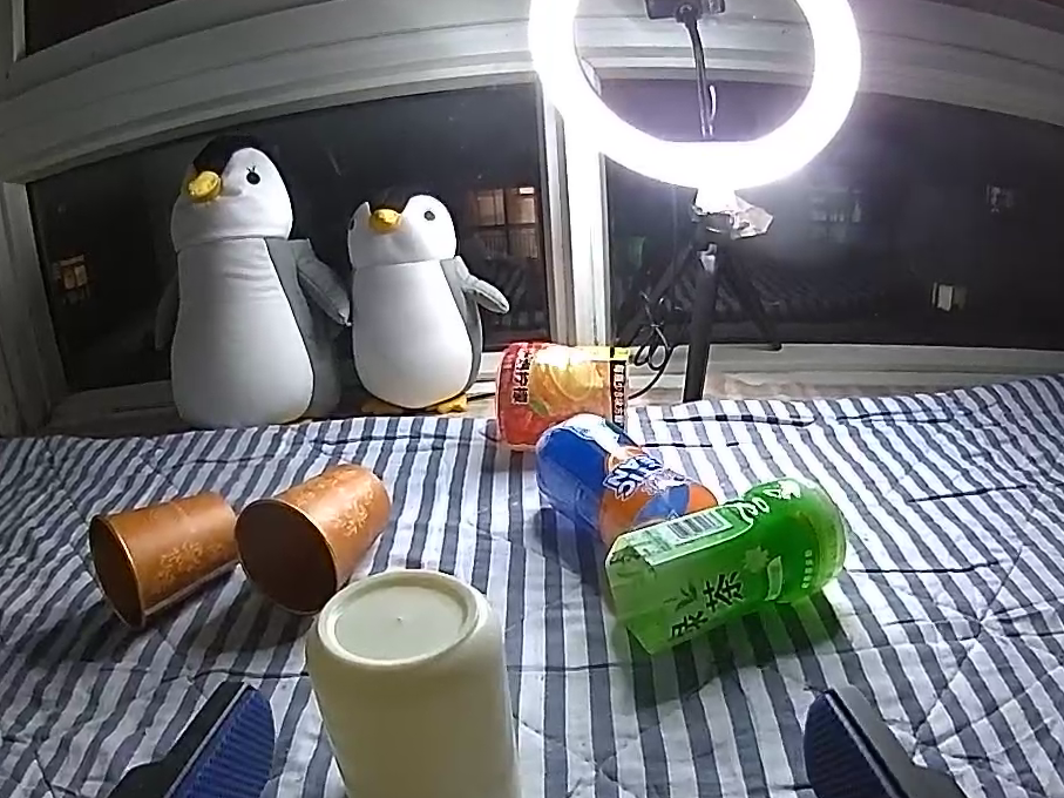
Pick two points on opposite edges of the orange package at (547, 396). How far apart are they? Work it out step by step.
Actual span ~ 9.5 cm
Edge pixels: (495, 394), (624, 401)
Span in the image = sqrt((624 - 495)**2 + (401 - 394)**2) = 129 px
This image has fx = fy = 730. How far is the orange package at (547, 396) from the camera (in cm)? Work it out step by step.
Depth = focal length * actual span / span in the image = 730 * 9.5 / 129 = 53.8 cm
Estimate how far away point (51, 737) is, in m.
0.306
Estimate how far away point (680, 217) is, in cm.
64.8
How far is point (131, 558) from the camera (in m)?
0.362
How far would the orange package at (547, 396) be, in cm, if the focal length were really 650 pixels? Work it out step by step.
Depth = focal length * actual span / span in the image = 650 * 9.5 / 129 = 47.9 cm
